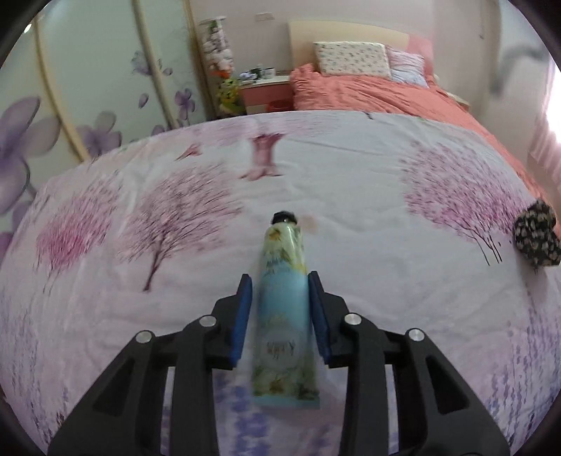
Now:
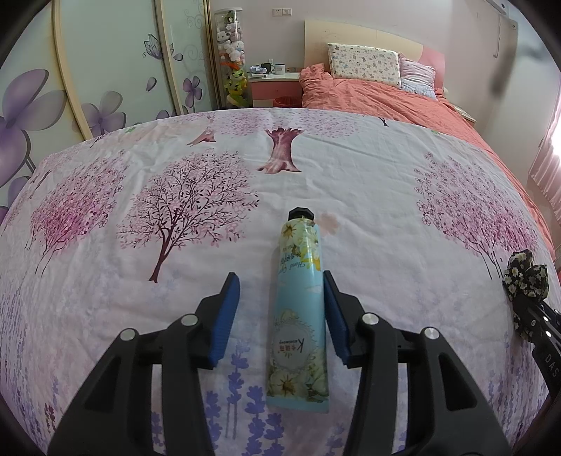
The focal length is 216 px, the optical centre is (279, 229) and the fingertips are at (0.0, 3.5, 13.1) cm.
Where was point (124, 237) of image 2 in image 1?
[120, 252]
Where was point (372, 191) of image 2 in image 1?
[354, 187]
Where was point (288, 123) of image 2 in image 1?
[271, 128]
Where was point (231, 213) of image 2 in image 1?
[215, 222]
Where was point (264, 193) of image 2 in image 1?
[246, 200]
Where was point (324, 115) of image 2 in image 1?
[307, 116]
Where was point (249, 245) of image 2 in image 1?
[232, 252]
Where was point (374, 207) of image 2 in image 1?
[356, 203]
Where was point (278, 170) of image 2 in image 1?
[260, 176]
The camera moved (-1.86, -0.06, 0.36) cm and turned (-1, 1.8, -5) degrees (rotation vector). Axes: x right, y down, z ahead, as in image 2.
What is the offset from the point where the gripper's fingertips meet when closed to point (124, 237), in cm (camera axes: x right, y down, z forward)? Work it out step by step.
In image 1: (120, 252)
Lens distortion: too large to triangulate
Estimated depth ≈ 14.7 cm
Right of the camera ≈ -13.0 cm
Down from the camera ≈ 0.7 cm
From the fingertips = (right, down, depth) - fingertips = (-13.0, 0.7, 14.7) - (0.0, 3.5, 13.1) = (-13.0, -2.8, 1.6) cm
Would closing now pinch that exact spot? no
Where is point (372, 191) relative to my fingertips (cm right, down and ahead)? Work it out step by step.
In image 1: (354, 187)
Lens distortion: too large to triangulate
Estimated depth ≈ 17.5 cm
Right of the camera ≈ 8.2 cm
Down from the camera ≈ -3.3 cm
From the fingertips = (right, down, depth) - fingertips = (8.2, -3.3, 17.5) - (0.0, 3.5, 13.1) = (8.2, -6.8, 4.4) cm
Would closing now pinch that exact spot? no
